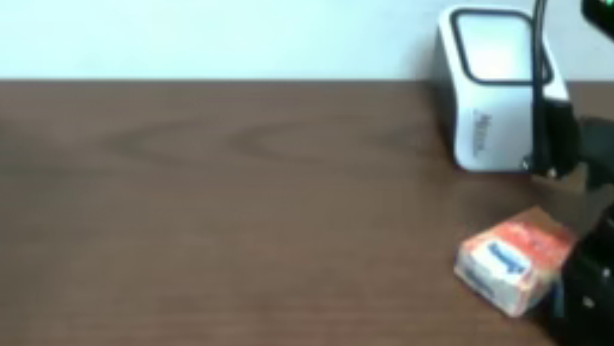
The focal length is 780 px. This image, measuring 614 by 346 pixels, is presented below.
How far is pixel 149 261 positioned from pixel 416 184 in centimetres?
19.1

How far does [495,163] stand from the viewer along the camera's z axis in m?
0.56

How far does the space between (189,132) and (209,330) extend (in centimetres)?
20.8

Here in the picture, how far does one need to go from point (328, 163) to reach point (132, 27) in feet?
0.66

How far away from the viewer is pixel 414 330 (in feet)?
1.43

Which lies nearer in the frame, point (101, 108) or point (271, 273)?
point (271, 273)

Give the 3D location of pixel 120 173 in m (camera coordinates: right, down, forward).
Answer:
(-0.122, 0.001, 0.557)

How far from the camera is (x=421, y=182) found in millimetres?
561

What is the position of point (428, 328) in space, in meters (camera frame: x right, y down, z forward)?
(0.070, 0.089, 0.437)

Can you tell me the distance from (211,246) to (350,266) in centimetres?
8.5

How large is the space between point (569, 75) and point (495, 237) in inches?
11.72

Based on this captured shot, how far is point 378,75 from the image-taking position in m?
0.69

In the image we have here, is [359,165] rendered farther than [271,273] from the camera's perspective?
Yes

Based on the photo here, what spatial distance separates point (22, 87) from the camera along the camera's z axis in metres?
0.65

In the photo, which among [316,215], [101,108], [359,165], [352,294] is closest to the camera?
[352,294]

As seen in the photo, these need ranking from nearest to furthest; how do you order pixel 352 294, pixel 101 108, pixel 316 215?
1. pixel 352 294
2. pixel 316 215
3. pixel 101 108

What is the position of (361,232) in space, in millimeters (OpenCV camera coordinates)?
(37, 39, 510)

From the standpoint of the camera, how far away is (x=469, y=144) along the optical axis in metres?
0.55

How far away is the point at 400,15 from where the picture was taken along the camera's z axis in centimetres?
66.1

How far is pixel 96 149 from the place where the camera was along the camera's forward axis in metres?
0.58

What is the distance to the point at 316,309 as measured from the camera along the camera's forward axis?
45.0cm

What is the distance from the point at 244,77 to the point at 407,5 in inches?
5.91

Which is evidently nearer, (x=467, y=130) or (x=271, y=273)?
(x=271, y=273)
